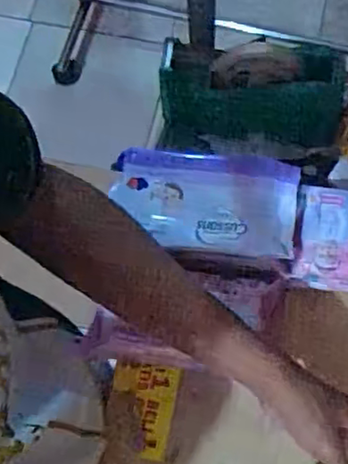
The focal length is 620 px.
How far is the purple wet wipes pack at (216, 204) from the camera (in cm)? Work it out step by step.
Edge pixels: (108, 193), (296, 210)
Real span ≈ 18.3 cm
Span in the image = sqrt((296 - 108)^2 + (210 - 193)^2) = 189 px
Distance from the camera = focal length * real span / span in the image = 620 * 18.3 / 189 = 60.0 cm
